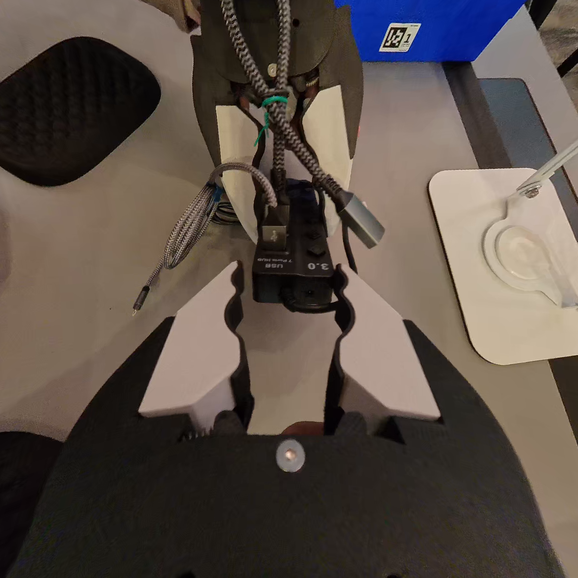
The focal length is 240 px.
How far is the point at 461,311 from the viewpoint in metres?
0.257

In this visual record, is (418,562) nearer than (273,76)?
Yes

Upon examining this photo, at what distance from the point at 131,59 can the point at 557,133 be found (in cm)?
55.3

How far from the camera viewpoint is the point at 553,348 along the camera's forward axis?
9.93 inches

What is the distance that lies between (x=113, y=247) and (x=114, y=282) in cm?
3.7

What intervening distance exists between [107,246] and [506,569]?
0.307 meters

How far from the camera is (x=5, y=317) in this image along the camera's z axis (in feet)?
0.712

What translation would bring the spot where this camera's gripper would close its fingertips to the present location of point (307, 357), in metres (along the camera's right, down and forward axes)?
(0.017, 0.080, 0.080)

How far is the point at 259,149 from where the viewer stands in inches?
6.29

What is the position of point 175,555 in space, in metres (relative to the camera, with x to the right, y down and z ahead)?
(-0.018, 0.042, 0.038)

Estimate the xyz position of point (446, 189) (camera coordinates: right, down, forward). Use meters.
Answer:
(0.187, -0.119, 0.289)

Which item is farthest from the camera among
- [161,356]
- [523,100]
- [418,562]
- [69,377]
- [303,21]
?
[523,100]

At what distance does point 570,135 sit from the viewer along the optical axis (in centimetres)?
33.3

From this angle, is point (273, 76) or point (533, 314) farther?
point (533, 314)

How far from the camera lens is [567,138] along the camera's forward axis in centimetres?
33.2

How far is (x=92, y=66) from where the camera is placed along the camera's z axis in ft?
0.875

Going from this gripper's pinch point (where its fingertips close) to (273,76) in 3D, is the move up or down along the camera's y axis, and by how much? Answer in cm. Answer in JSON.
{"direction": "up", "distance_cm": 10.6}

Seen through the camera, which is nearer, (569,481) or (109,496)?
(109,496)

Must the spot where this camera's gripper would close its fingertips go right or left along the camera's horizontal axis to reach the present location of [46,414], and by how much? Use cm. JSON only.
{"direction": "left", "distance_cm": 20.3}

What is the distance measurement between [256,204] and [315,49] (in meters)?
0.091

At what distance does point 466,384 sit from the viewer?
6.9 cm

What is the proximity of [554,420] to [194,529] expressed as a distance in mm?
351

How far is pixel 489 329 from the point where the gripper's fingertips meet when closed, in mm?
236

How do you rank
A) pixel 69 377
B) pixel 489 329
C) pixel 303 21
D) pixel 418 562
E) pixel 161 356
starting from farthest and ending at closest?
pixel 489 329
pixel 69 377
pixel 303 21
pixel 161 356
pixel 418 562

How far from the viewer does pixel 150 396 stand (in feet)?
0.211

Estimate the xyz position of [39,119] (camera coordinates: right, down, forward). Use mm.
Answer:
(-252, -172, 245)

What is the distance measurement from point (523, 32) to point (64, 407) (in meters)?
0.764
